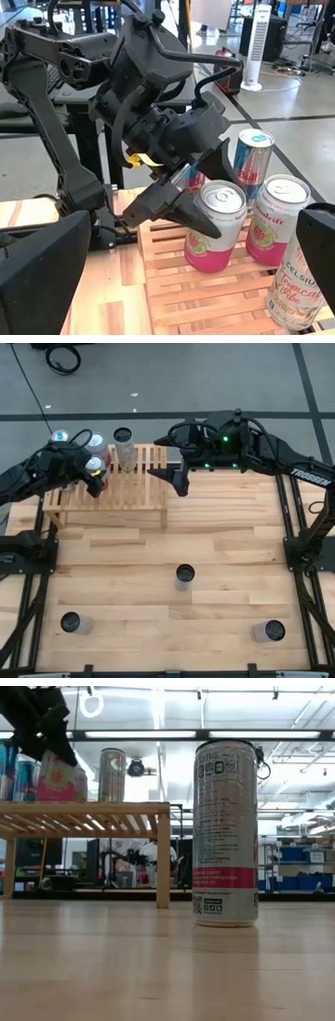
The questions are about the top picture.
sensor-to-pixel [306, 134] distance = 278 cm
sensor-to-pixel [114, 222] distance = 68 cm
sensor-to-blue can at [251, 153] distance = 44 cm
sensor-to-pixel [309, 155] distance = 248 cm
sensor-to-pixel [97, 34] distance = 36 cm
